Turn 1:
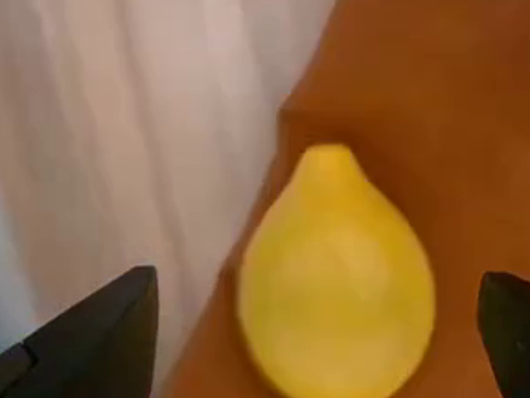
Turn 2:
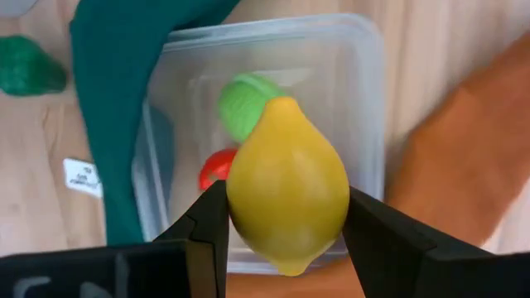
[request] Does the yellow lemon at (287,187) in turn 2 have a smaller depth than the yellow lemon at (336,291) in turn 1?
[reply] yes
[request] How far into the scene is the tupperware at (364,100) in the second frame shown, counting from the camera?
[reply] approx. 16.8 centimeters
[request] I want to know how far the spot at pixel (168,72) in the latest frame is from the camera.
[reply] approx. 24.2 centimeters
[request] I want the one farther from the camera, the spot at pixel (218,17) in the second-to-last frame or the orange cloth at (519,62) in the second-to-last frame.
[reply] the spot at pixel (218,17) in the second-to-last frame
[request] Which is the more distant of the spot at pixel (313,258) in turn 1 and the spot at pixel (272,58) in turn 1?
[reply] the spot at pixel (272,58) in turn 1
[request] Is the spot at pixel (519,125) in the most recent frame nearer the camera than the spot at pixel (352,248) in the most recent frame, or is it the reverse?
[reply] the spot at pixel (352,248) in the most recent frame
